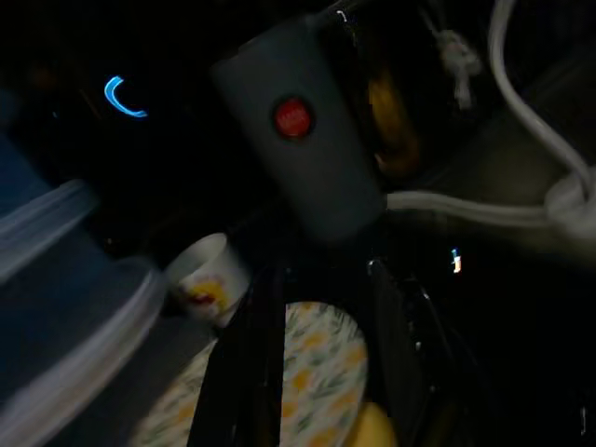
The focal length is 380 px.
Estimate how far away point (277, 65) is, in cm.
36.7
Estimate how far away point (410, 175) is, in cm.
54.1
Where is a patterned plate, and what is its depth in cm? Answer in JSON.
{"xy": [326, 365], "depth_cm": 27.6}
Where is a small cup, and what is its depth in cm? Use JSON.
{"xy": [209, 278], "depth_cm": 39.6}
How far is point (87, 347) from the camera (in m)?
0.279
